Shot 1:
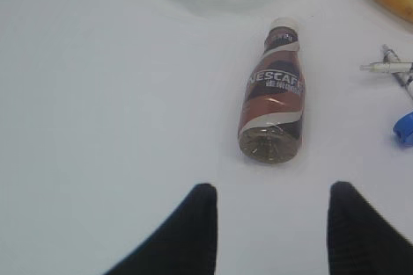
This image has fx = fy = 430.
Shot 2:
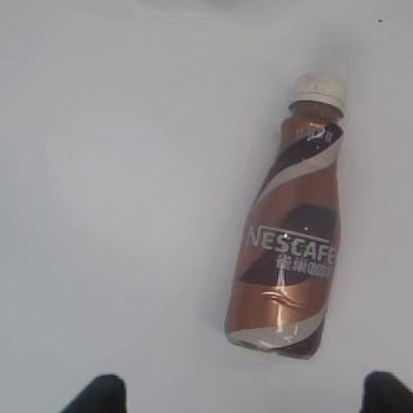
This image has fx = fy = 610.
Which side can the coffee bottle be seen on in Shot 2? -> Right.
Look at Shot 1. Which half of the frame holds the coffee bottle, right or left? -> Right.
